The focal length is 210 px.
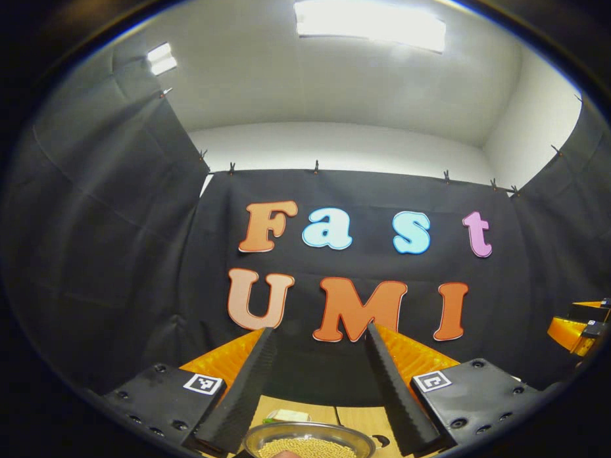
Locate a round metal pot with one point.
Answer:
[309,447]

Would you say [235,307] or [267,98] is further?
[267,98]

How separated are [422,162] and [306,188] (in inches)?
79.49

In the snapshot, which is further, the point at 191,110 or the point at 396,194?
the point at 191,110

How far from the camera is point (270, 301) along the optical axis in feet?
2.828

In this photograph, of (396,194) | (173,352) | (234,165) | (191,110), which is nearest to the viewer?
(173,352)

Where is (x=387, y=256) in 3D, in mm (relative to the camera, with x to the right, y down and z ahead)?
(367, 141, 891)

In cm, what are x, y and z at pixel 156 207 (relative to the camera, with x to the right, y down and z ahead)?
(-77.4, -12.8, 89.3)

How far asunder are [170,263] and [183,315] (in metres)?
0.305

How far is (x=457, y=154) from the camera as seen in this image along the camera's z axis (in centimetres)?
234.7

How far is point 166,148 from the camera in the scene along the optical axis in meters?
0.959

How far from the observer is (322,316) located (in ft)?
2.587

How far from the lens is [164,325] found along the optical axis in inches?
28.39

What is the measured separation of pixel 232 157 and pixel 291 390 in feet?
10.316

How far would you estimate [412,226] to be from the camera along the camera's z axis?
0.959 metres

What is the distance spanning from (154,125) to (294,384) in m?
1.628

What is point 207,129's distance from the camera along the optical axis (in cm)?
329.3

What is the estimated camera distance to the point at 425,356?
0.275ft
